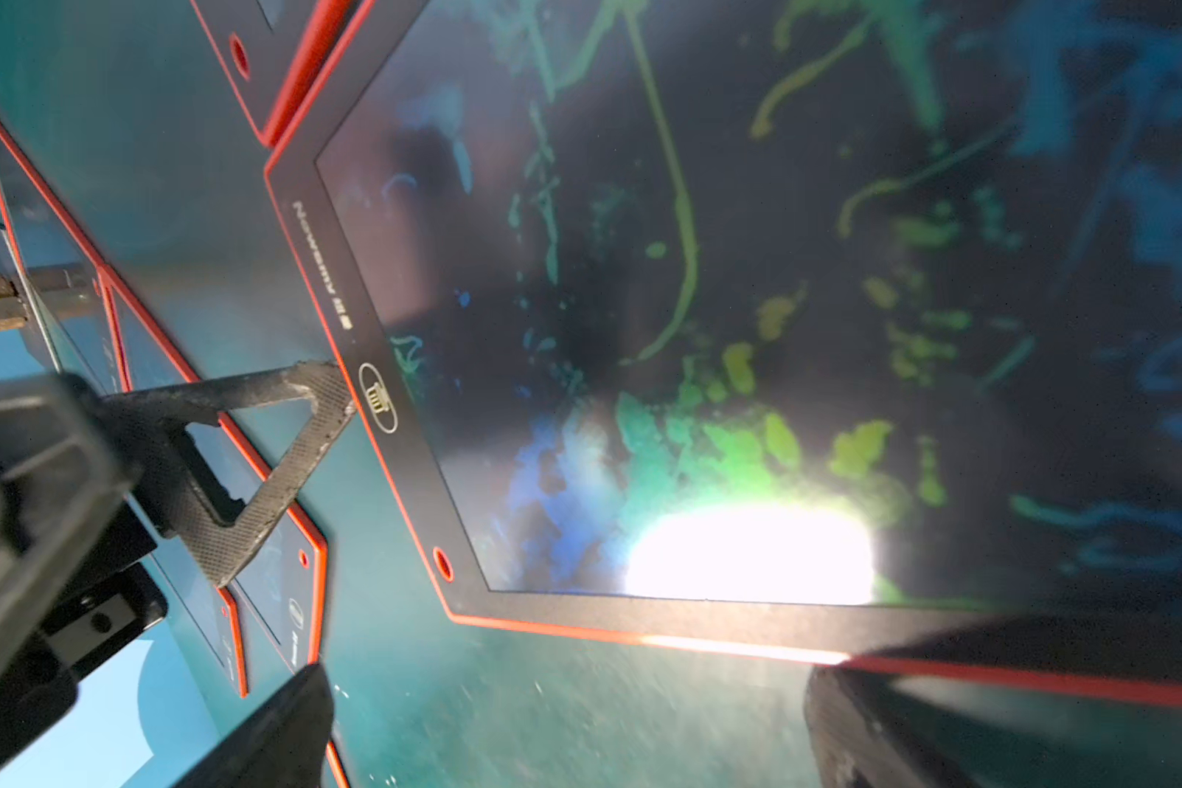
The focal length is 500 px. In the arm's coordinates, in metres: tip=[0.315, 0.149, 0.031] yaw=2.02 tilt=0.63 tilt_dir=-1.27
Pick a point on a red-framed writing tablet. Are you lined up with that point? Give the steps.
Red-framed writing tablet: at (769, 307)
Going straight down, the gripper lands at: (642, 626)
Gap right in the picture ≈ 0.018 m
Gap up in the picture ≈ 0.069 m
Picture right, in the arm's axes = (cos(yaw), sin(yaw)) = (cos(2.02), sin(2.02)) = (-0.434, 0.901)
Picture up, in the arm's axes = (-sin(yaw), cos(yaw)) = (-0.901, -0.434)
Move = gap right × picture right + gap up × picture up = 0.018 × (-0.434, 0.901) + 0.069 × (-0.901, -0.434) = (-0.070, -0.014) m
New position = tip + move = (0.315, 0.149) + (-0.070, -0.014) = (0.245, 0.135) m
Length of the move = √((-0.070)² + (-0.014)²) = 0.071 m
Lined up (within 0.02 m)? 0.071 ≥ 0.02, so no
